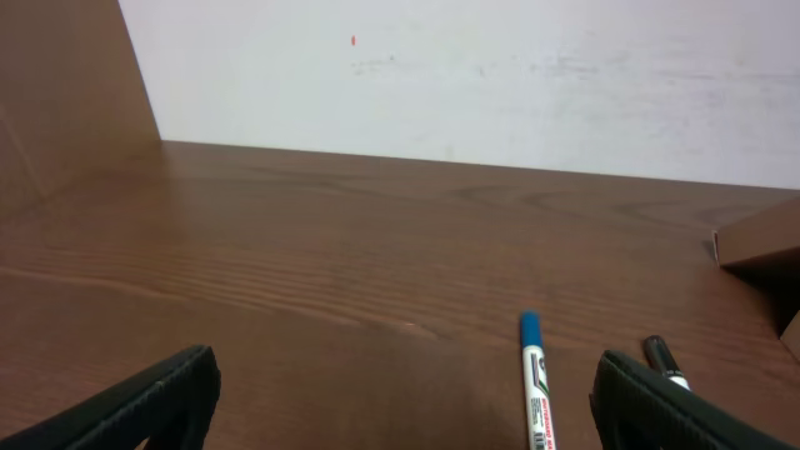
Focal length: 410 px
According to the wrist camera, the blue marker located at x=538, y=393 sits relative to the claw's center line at 14.0 cm down.
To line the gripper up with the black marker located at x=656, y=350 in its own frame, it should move 18.9 cm to the right and 14.3 cm down.
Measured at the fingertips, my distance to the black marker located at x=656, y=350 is 28.5 cm.
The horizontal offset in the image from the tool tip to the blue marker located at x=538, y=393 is 8.8 cm to the right.
